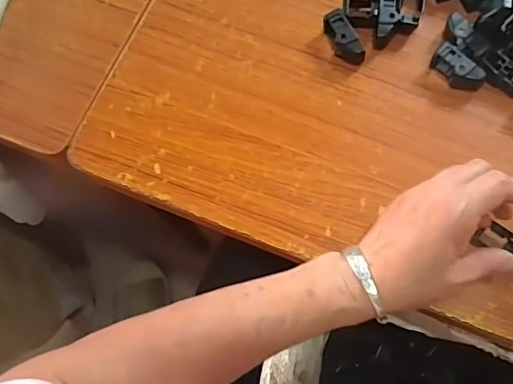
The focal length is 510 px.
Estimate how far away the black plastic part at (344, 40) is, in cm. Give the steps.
Edge pixels: (331, 10), (357, 65)
Physical size ~ 5.6 cm
Apparent size = sqrt((357 - 331)**2 + (65 - 10)**2) = 61 px
Depth = focal length * physical size / apparent size = 510 * 5.6 / 61 = 46.8 cm
